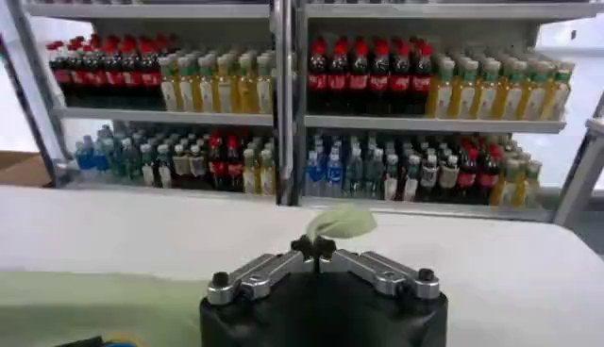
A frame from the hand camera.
So how far away from us is the surface at <388, 42> in this picture in centimetres?
Approx. 119.3 cm.
Guess how far the surface at <466, 118> is from the lens. Give it in centimetres.
Approx. 108.2 cm.
Which is closer to where the photo was taken from, the surface at <331, 101> or the surface at <138, 186>?
The surface at <331, 101>.
How far off is the surface at <349, 75> from whoever took this picture in centimetres?
Approx. 107.4 cm.
What depth does the camera see the surface at <188, 105> at in centimetres?
Approx. 116.1 cm.
At what distance from the camera does the surface at <187, 97> appear in centimetres?
Approx. 115.0 cm.
How far would I have to move to get from the surface at <466, 118> to the surface at <388, 42> in a straight line in centimetres?
Approx. 41.0 cm.
